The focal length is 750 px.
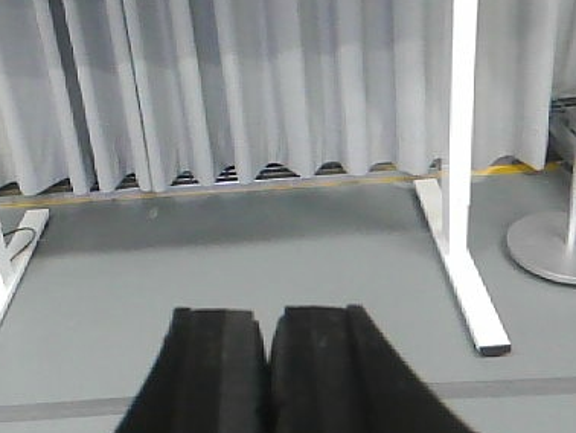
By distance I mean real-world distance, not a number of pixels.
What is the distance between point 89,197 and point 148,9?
57.2 cm

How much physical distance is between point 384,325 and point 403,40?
769mm

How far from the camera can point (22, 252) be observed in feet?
6.208

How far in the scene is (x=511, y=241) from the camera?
5.885 feet

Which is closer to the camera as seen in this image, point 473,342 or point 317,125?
point 473,342

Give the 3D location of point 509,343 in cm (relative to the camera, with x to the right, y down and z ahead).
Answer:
(42.8, 24.5, 149.9)

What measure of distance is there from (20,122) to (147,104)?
0.358 metres

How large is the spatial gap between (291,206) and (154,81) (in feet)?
1.619

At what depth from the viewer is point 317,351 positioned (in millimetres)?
102

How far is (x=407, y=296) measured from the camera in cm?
167.6

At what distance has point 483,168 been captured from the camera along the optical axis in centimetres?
213.0

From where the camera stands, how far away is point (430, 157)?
210.3 centimetres

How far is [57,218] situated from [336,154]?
79.1 cm

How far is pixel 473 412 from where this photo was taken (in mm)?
1377

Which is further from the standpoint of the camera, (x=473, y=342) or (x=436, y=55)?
(x=436, y=55)

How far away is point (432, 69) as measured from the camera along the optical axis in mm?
1982

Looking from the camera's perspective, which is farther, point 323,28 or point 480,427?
point 323,28

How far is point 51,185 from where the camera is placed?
7.084ft

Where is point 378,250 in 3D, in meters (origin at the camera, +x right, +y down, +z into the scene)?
(0.217, 0.082, 1.829)

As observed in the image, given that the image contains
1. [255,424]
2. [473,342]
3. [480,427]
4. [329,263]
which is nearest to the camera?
[255,424]

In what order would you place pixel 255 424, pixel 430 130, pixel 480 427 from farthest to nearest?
1. pixel 430 130
2. pixel 480 427
3. pixel 255 424

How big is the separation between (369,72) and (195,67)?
45.9 centimetres

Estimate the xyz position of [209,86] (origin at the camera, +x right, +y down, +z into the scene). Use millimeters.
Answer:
(-210, -350, 1997)
